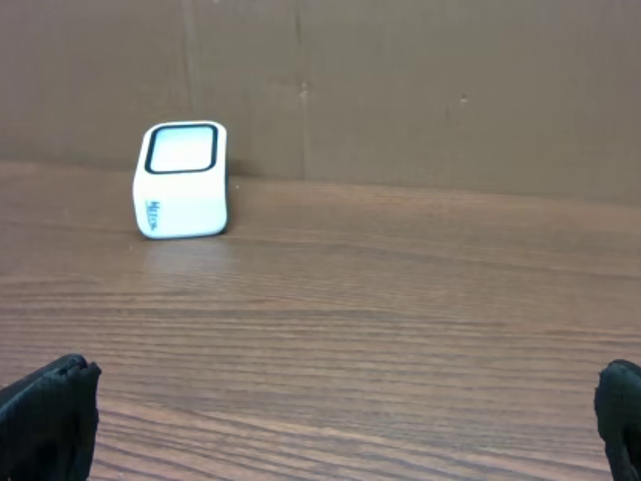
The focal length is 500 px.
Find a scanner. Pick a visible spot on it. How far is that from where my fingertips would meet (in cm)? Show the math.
Where the fingertips would meet: pixel (358, 385), depth ~ 9.5 cm
Scanner: pixel (184, 179), depth ~ 50.3 cm
Forward = object depth - fingertip depth = 50.3 - 9.5 = 40.8 cm
Right of the fingertips ~ -17.6 cm
Down from the fingertips ~ -5.7 cm
Distance = sqrt(forward**2 + right**2 + down**2) = sqrt(40.8**2 + (-17.6)**2 + (-5.7)**2) = 44.8 cm
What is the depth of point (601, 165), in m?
0.59
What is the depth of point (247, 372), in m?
0.35
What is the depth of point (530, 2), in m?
0.53
